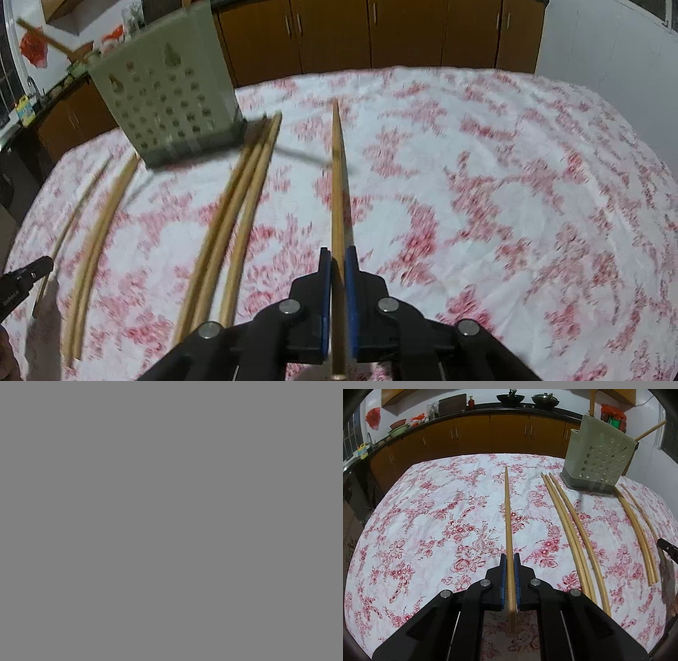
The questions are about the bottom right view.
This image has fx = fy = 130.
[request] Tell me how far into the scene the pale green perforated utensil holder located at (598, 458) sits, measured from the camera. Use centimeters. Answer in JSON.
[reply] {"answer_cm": 16.3}
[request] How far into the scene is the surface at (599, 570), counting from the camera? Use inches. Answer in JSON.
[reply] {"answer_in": 4.6}
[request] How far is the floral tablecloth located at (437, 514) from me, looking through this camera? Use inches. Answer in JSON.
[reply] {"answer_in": 6.7}
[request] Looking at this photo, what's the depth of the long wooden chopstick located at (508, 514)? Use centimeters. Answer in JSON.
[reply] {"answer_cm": 16.1}
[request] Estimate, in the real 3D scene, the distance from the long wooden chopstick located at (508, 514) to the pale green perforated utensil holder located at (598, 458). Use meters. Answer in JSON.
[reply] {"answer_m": 0.186}
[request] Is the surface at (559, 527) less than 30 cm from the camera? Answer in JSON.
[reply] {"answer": true}
